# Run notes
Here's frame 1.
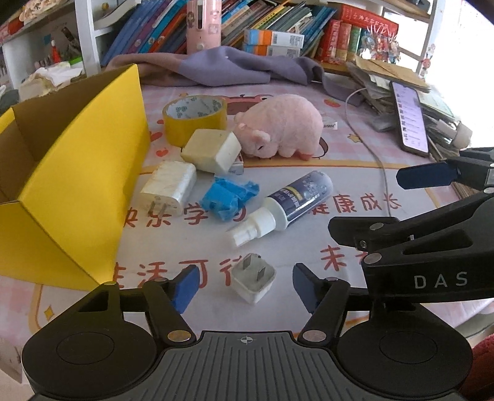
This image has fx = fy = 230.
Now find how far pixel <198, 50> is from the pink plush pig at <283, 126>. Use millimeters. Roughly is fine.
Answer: 376
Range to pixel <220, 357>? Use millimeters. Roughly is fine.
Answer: 52
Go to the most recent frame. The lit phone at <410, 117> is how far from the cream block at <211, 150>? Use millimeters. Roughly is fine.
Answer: 386
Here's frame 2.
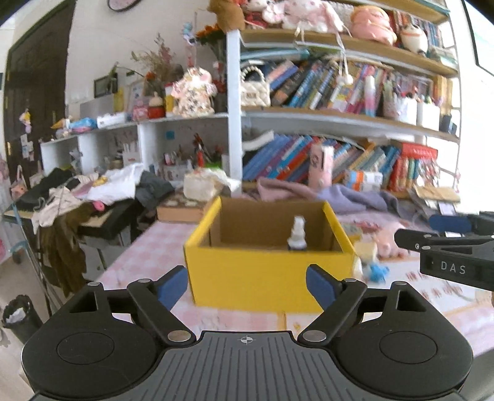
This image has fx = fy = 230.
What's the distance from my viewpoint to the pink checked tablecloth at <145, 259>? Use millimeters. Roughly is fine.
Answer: 467
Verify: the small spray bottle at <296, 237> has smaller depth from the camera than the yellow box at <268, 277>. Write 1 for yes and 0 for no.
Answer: 0
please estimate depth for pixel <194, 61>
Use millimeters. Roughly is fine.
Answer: 809
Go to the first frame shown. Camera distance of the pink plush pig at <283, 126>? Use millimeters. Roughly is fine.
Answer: 233
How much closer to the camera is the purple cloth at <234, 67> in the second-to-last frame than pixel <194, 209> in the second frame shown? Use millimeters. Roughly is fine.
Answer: 215
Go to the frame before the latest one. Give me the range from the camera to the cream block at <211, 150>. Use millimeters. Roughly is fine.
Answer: 219
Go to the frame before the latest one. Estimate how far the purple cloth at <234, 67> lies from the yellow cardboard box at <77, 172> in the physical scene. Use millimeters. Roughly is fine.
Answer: 402
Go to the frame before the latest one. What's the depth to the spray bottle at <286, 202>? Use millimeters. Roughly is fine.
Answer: 192
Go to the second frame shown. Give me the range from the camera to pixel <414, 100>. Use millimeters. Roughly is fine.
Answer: 592
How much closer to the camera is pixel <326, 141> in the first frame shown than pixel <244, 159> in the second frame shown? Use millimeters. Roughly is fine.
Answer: 549
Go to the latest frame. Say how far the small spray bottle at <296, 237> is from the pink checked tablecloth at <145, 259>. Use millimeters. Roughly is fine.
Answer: 328
